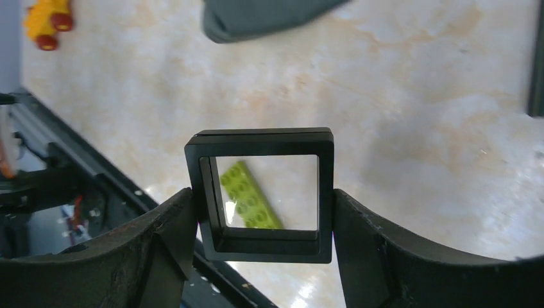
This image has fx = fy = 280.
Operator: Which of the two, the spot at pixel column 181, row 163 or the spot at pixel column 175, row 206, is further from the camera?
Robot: The spot at pixel column 181, row 163
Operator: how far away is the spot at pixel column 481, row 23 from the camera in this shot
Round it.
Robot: 16 cm
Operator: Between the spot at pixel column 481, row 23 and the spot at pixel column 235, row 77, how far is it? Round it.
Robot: 19 cm
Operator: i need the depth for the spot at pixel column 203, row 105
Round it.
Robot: 29 cm
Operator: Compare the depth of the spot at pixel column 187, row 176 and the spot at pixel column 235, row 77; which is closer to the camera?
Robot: The spot at pixel column 235, row 77
